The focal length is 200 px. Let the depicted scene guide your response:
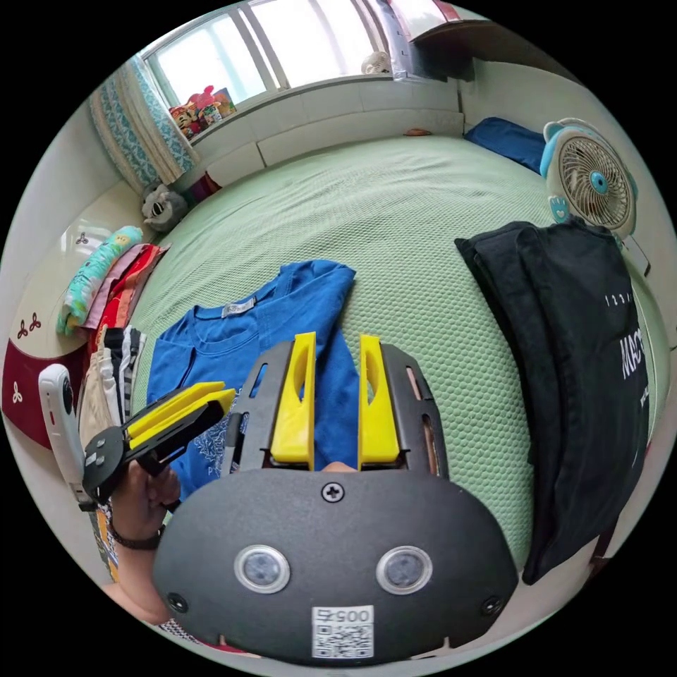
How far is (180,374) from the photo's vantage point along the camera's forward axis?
0.873 feet

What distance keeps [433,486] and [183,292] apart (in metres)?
0.560

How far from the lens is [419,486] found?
0.044m

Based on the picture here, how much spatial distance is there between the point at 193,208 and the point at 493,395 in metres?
1.722

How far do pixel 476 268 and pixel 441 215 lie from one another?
16.5 cm

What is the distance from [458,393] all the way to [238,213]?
2.633 ft

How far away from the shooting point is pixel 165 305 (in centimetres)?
39.6

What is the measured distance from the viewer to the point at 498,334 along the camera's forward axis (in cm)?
17.4

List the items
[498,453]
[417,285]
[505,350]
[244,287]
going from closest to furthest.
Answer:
1. [498,453]
2. [505,350]
3. [417,285]
4. [244,287]

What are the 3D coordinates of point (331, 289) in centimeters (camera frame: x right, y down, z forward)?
(-1.1, -7.0, 24.6)

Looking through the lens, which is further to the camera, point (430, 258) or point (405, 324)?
point (430, 258)

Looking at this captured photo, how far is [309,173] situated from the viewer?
0.615 meters

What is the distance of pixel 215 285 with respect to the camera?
0.351 meters

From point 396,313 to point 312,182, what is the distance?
2.051 ft

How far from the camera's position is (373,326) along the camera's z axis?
0.223 meters

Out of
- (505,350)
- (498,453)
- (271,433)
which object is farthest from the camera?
(505,350)

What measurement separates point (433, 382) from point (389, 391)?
0.400 feet

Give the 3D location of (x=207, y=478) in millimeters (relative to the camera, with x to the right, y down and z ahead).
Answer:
(-177, 179, 190)

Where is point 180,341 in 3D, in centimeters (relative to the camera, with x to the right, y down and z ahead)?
(-30.2, -0.5, 29.9)

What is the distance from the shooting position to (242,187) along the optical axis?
80.2 cm

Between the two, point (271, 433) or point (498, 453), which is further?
point (498, 453)

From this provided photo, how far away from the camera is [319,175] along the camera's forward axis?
1.840ft

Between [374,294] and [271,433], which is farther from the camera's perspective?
[374,294]
